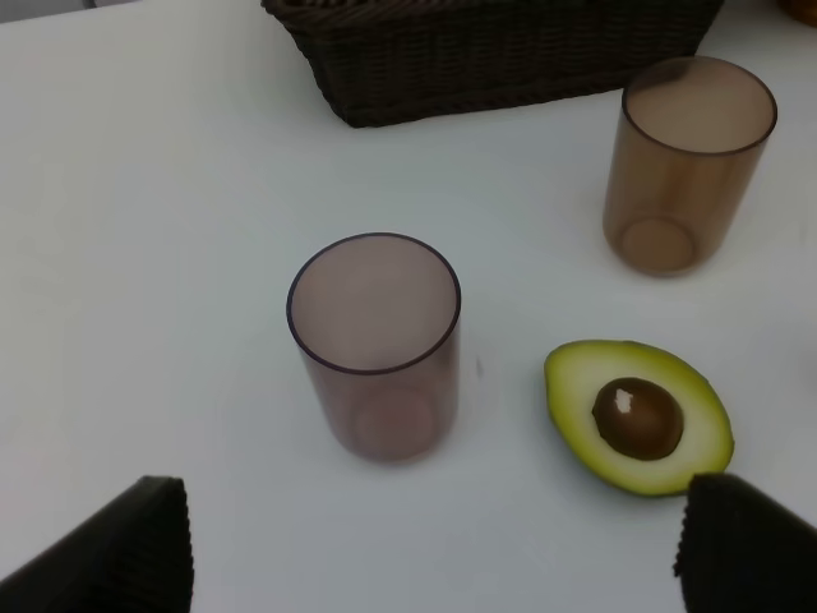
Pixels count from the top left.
**Judging by the image, how wide do you think the halved green avocado seen at (640, 415) is? In centimetres, please.**
7.6 centimeters

**What's the z-distance of the cup seen at (375, 300) from the camera? In centimetres, please.**
37.1 centimeters

**If I'm looking through this camera, how far away is the halved green avocado seen at (640, 415)? In centimetres, please.**
34.0 centimeters

**Please give distance of the halved green avocado seen at (640, 415) from the cup seen at (375, 300). In centimetres, please.**
13.1 centimeters

